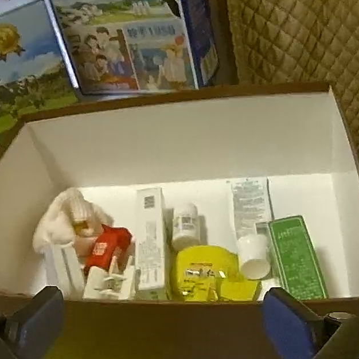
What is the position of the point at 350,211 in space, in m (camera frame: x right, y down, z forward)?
(0.147, 0.027, 0.348)

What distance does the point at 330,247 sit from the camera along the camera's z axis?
389 millimetres

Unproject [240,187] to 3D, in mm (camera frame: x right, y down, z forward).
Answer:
(66, 9, 463)

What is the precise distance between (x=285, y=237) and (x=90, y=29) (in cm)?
46.3

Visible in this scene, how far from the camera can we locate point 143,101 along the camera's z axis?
43.7 cm

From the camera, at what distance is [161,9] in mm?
571

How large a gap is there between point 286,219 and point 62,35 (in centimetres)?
49.1

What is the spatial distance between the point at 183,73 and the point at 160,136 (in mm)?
207

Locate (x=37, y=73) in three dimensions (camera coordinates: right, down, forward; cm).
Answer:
(-21.6, -16.3, 61.6)

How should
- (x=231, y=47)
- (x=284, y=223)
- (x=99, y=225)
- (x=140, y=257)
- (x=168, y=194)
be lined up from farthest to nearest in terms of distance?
(x=231, y=47), (x=168, y=194), (x=99, y=225), (x=140, y=257), (x=284, y=223)

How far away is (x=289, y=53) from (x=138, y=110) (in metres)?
0.397

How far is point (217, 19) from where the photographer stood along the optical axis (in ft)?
2.227

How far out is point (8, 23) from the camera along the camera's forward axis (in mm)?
553

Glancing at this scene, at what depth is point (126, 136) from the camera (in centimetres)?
46.5

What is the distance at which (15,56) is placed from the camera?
0.586 meters

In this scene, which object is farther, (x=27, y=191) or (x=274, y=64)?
(x=274, y=64)

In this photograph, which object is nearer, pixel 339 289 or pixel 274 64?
pixel 339 289

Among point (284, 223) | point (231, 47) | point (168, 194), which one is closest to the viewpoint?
point (284, 223)

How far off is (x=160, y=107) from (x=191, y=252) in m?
0.152

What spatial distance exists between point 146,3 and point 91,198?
0.939 feet

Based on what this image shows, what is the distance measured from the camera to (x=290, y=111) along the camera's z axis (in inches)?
16.43

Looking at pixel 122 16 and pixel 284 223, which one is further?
pixel 122 16

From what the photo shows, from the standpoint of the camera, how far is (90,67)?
26.70 inches
